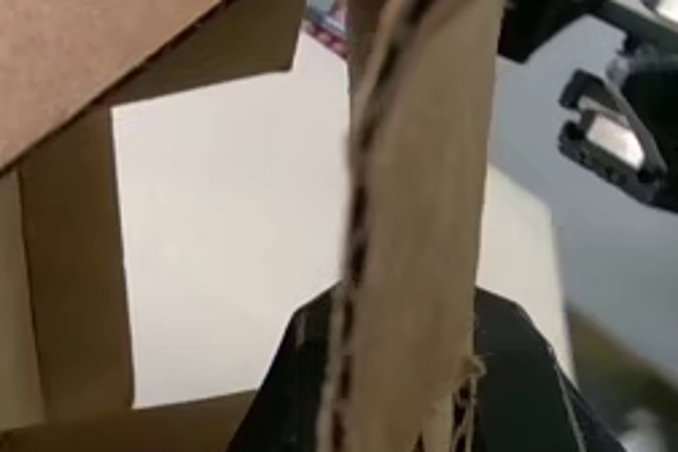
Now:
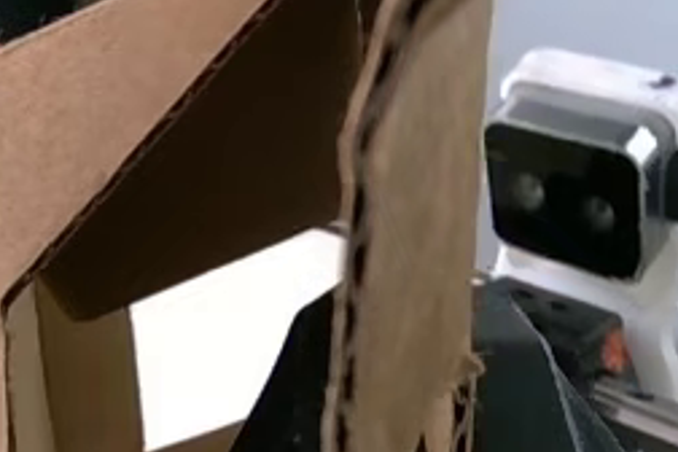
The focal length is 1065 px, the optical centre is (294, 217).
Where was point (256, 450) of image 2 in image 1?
on the gripper
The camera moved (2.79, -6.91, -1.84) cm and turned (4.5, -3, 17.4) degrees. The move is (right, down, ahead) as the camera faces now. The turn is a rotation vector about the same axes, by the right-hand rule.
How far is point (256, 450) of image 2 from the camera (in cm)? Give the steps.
Same point in image 1: it moves with the camera, so can't triangulate
Estimated depth: about 6.7 cm
